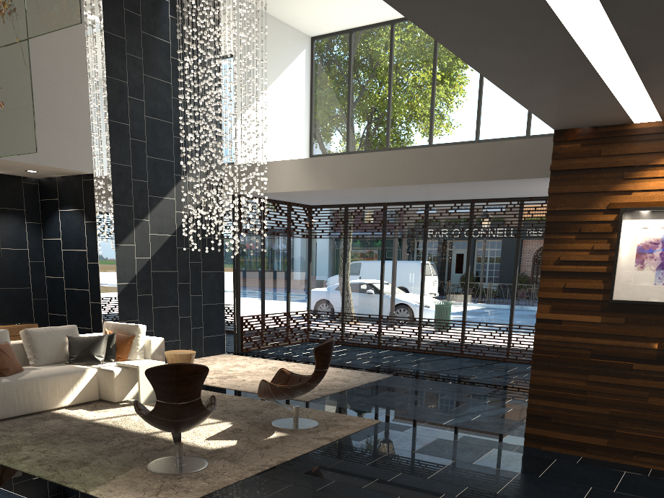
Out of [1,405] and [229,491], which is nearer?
[229,491]

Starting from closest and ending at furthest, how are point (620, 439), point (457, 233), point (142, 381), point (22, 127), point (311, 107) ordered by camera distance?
1. point (22, 127)
2. point (620, 439)
3. point (142, 381)
4. point (457, 233)
5. point (311, 107)

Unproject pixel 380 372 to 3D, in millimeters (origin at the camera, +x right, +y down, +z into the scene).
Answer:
(773, 1900, 9676)

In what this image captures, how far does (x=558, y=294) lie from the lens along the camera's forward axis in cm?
561

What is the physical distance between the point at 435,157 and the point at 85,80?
4.87 meters

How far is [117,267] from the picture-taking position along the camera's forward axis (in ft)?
30.5

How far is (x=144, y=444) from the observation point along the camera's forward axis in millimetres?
5423

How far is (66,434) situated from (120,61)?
5776 millimetres

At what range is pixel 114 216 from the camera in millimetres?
9297

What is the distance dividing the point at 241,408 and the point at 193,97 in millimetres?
4477

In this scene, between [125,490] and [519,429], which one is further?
[519,429]

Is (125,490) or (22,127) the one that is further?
(125,490)

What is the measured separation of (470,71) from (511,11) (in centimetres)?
887

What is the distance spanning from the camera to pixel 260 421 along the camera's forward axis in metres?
6.34

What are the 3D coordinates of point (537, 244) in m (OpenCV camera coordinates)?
(3.47, -0.05, 10.95)

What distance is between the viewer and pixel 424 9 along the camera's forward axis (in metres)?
3.22

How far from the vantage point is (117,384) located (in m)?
6.99

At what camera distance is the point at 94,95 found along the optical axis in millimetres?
9146

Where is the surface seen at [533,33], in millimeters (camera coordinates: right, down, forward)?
(1001, -1035, 3494)

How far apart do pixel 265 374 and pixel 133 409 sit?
9.01 feet

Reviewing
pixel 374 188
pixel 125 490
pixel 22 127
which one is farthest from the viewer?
pixel 374 188

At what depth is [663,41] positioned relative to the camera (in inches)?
141

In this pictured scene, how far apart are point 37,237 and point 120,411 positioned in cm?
414
